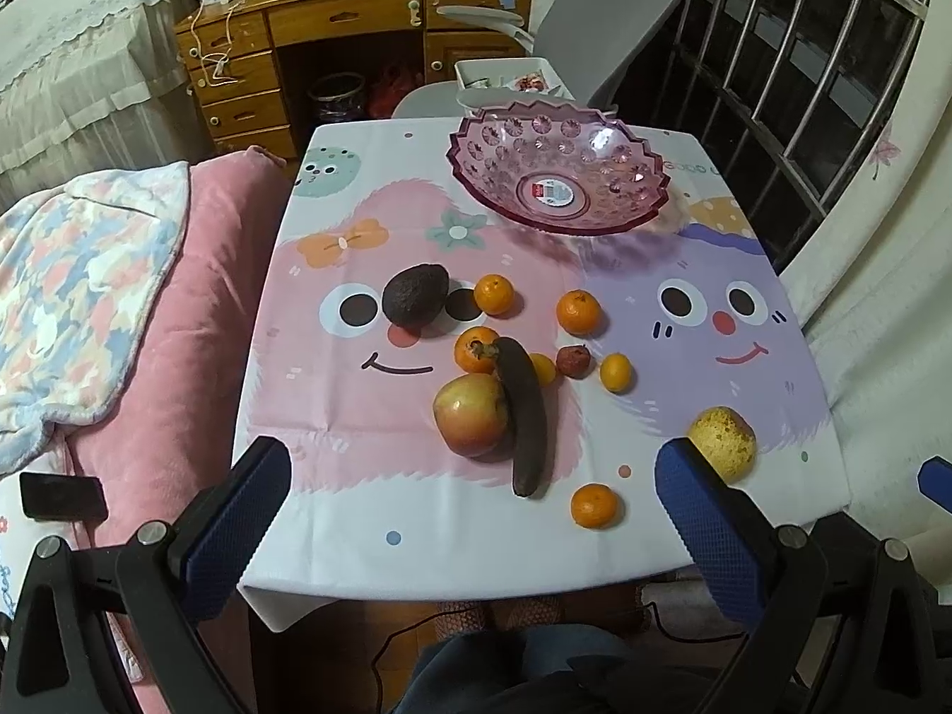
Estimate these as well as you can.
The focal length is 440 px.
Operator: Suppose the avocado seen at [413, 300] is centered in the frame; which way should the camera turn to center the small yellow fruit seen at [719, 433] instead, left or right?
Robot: right
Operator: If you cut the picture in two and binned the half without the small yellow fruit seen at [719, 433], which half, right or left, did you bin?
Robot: left
